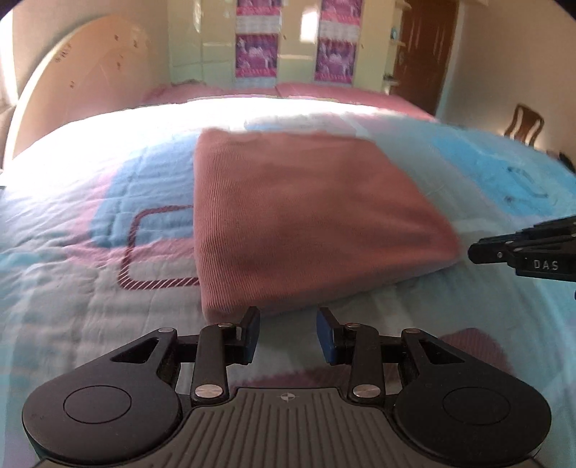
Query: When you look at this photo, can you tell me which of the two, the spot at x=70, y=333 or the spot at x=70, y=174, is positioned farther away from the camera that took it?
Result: The spot at x=70, y=174, I'd say.
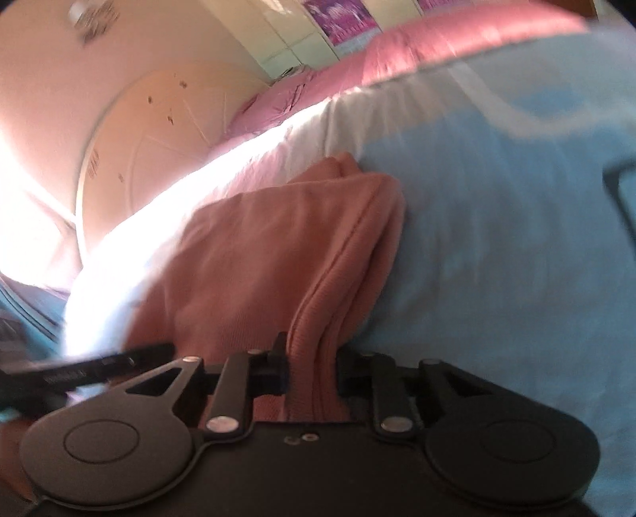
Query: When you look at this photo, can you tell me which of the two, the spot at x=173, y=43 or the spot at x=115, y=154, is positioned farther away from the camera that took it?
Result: The spot at x=173, y=43, I'd say.
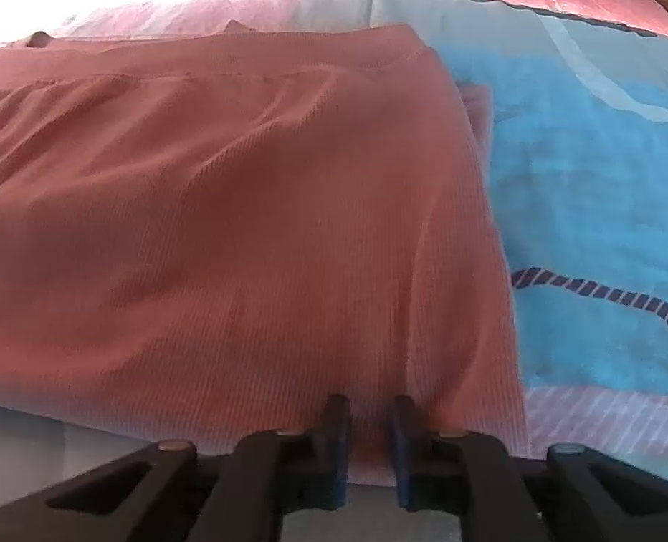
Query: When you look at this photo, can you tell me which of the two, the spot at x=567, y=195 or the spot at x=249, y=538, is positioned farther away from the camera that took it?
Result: The spot at x=567, y=195, I'd say.
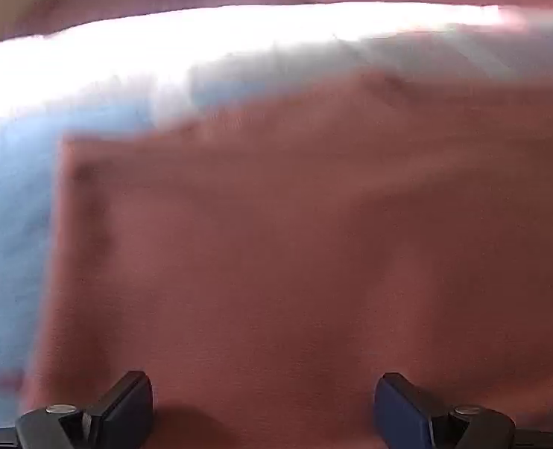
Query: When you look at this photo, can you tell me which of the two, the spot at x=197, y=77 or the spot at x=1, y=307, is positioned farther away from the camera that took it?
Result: The spot at x=197, y=77, I'd say.
